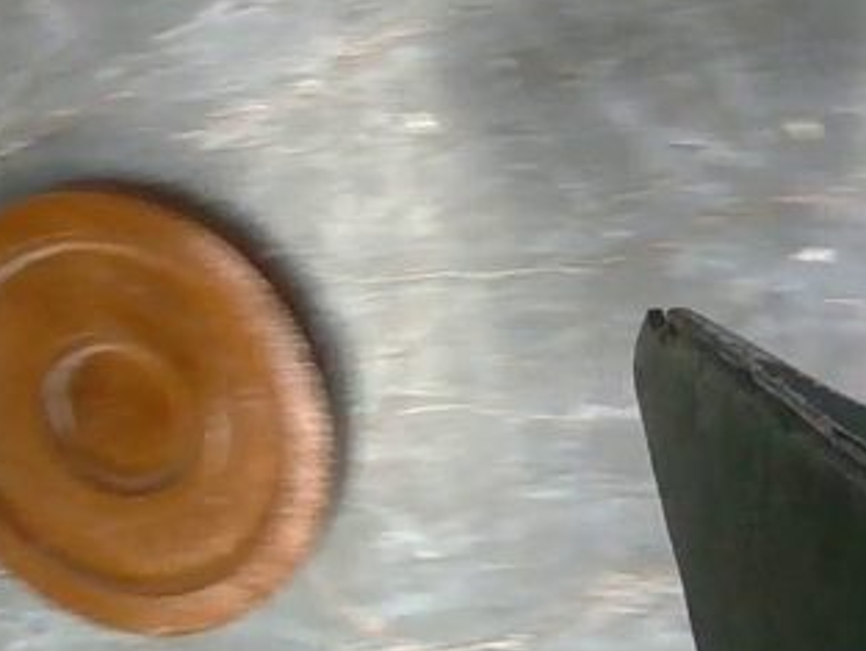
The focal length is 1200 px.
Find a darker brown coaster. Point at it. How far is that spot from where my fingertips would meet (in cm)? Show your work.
Where the fingertips would meet: pixel (296, 333), depth ≈ 15.0 cm
Darker brown coaster: pixel (148, 422), depth ≈ 27.5 cm
Forward = object depth - fingertip depth = 27.5 - 15.0 = 12.5 cm
Right of the fingertips ≈ -3.5 cm
Down from the fingertips ≈ 3.5 cm
Straight-line distance = √(forward² + right² + down²) = √(12.5² + (-3.5)² + 3.5²) = 13.4 cm
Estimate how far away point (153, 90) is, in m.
0.263
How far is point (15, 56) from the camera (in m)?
0.273
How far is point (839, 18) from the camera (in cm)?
21.2
